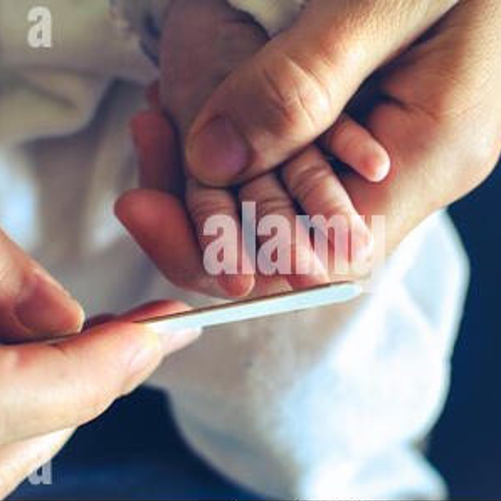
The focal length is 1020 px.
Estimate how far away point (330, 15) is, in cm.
25.1
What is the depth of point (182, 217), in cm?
26.2
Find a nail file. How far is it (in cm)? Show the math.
Pixel: (253, 310)
Opposite edges: (47, 340), (360, 290)
Size in pixels = sqrt((360 - 47)^2 + (340 - 290)^2) = 317 px
True size ≈ 6.7 cm
Depth = focal length * true size / size in pixels = 1020 * 6.7 / 317 = 21.6 cm
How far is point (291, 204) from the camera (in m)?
0.260
